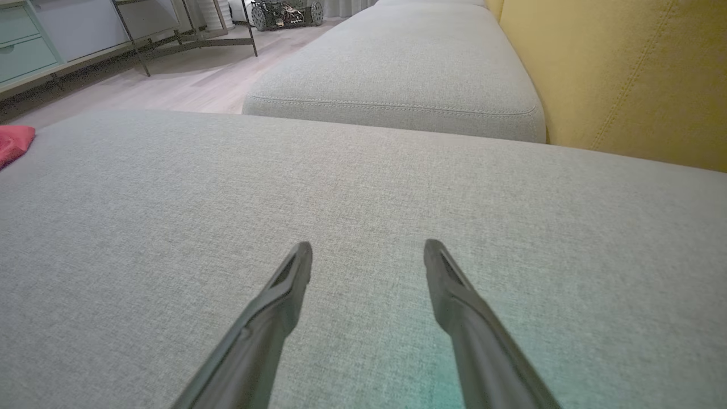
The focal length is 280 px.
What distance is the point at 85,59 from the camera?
1659 mm

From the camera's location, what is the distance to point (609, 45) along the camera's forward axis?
0.34m

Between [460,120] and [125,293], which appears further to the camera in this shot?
[460,120]

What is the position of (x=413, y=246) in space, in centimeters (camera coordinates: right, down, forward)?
(3.0, 1.2, 16.9)

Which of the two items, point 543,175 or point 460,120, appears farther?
point 460,120

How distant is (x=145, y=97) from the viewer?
148.9 centimetres

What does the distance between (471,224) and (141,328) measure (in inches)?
7.75

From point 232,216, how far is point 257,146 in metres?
0.11

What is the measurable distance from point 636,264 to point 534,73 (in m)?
0.58

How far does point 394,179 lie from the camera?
0.22 metres

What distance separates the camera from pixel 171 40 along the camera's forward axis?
2359 mm

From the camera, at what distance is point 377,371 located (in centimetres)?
12.2

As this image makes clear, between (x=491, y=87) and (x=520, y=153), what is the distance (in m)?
0.26

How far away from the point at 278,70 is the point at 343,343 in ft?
1.89

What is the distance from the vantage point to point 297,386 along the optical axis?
11.9cm

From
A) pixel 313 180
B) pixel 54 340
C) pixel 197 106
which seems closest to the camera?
pixel 54 340

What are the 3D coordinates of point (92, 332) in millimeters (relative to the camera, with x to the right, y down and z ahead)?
(-143, 55, 141)

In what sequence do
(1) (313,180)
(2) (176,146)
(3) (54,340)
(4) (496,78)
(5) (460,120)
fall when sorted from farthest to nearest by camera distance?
(4) (496,78) > (5) (460,120) > (2) (176,146) > (1) (313,180) > (3) (54,340)

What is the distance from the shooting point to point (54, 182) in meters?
0.25

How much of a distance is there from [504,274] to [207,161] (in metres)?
0.26

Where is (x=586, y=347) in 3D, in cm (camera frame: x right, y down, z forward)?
(10.3, 5.5, 12.5)

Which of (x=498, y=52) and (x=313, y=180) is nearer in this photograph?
(x=313, y=180)

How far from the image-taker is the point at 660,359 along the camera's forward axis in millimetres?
119
